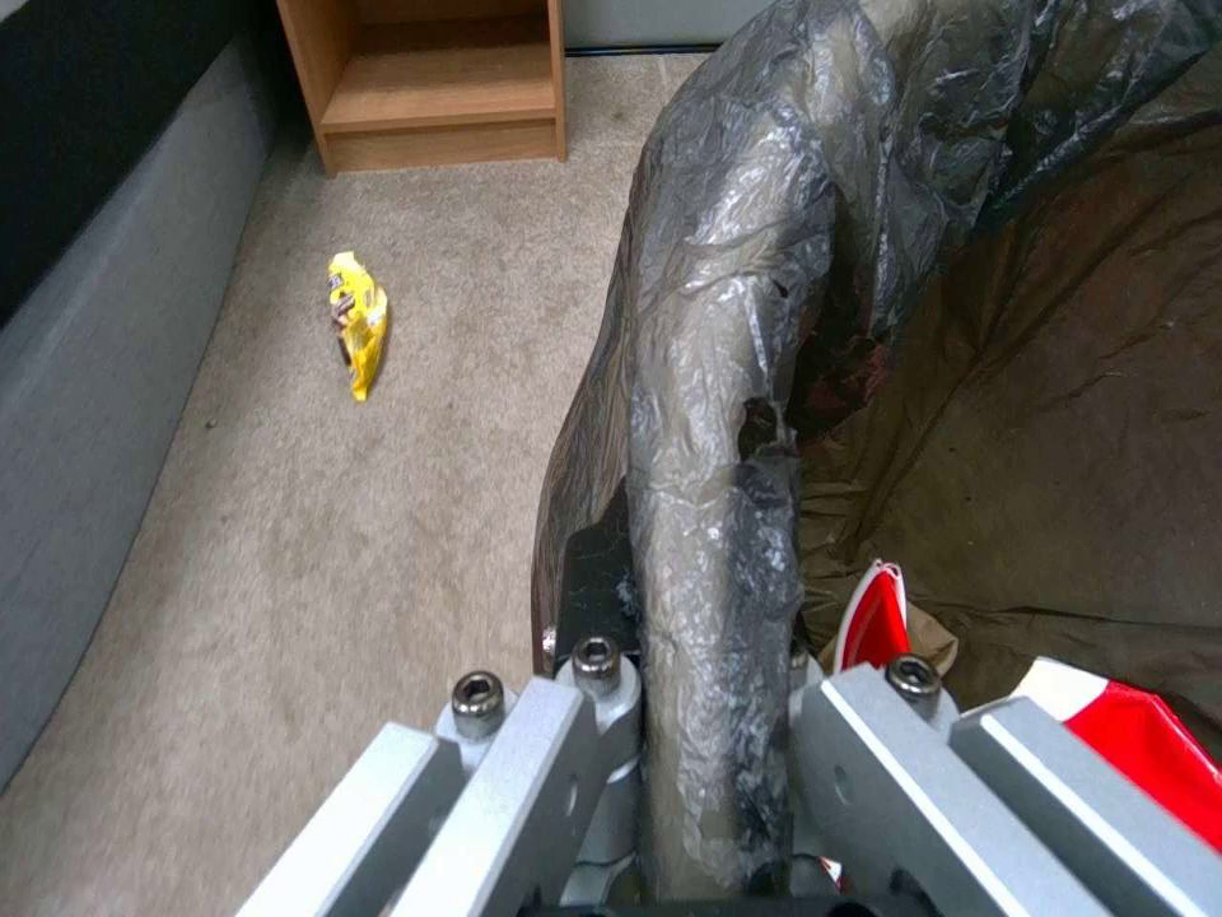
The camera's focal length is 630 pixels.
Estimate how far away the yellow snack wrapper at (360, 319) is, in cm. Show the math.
Real size ≈ 17.6 cm
Opposite edges: (349, 251), (371, 383)
Size in pixels = sqrt((371 - 349)^2 + (383 - 251)^2) = 134 px
Depth = focal length * real size / size in pixels = 630 * 17.6 / 134 = 82.7 cm
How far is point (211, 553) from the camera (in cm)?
63.4
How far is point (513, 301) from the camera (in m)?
0.835
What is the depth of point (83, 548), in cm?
57.5
